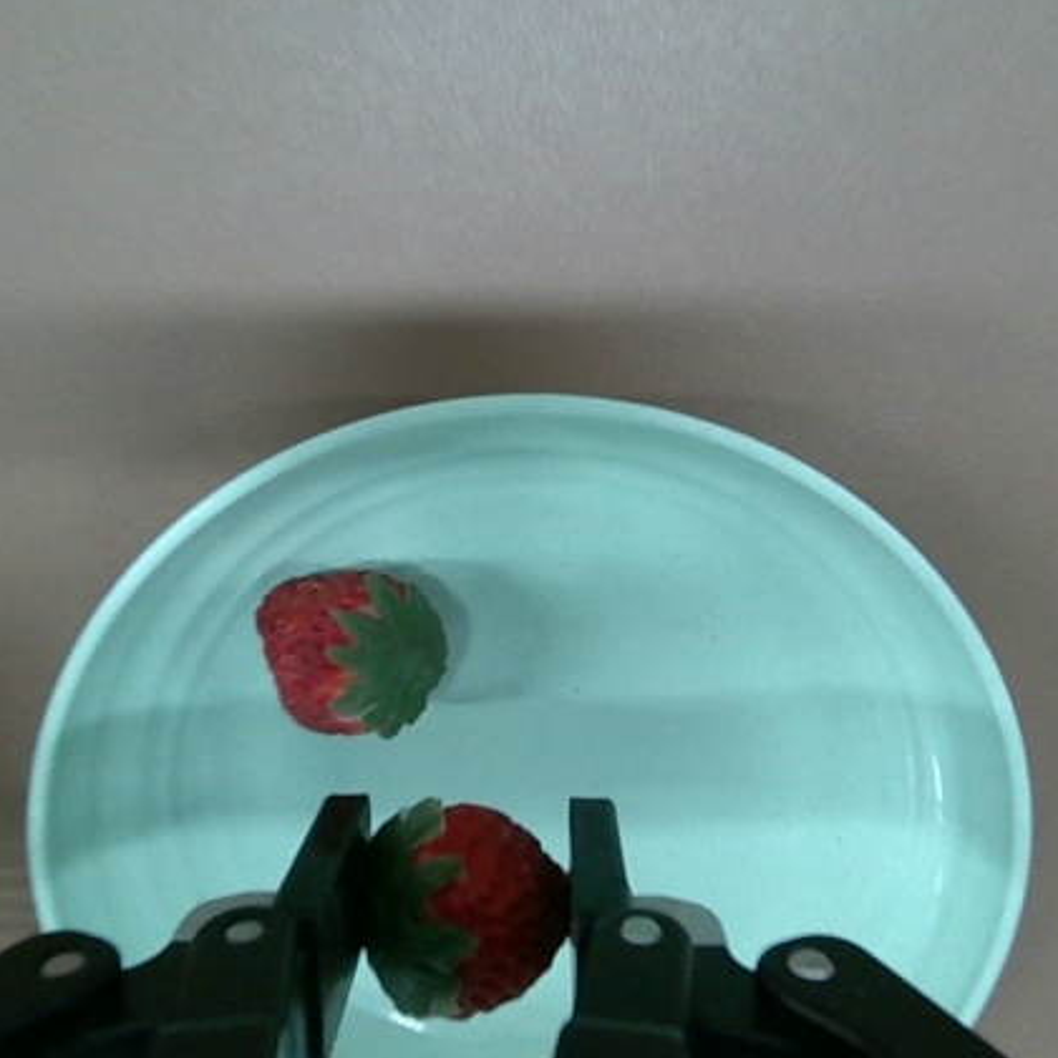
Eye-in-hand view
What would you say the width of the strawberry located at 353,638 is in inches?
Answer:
1.3 inches
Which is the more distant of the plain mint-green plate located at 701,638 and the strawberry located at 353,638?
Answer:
the plain mint-green plate
